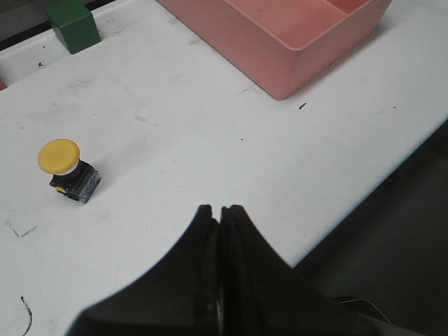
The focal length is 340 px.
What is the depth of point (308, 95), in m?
0.471
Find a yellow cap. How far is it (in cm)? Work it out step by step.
Pixel: (58, 157)
Opposite edges: (58, 138), (58, 173)
Apparent span = 173 − 138 = 35 px
Real span ≈ 3.5 cm
Distance = focal length × real span / apparent span = 340 × 3.5 / 35 = 34.0 cm
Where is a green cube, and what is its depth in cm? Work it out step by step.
Pixel: (72, 21)
Opposite edges: (55, 32), (92, 16)
Apparent span = √((92 − 55)² + (32 − 16)²) = 40 px
Real span ≈ 5.6 cm
Distance = focal length × real span / apparent span = 340 × 5.6 / 40 = 47.6 cm
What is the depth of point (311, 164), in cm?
41.6
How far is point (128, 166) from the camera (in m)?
0.407
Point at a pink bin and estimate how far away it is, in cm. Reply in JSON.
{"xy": [281, 41], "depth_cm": 37.9}
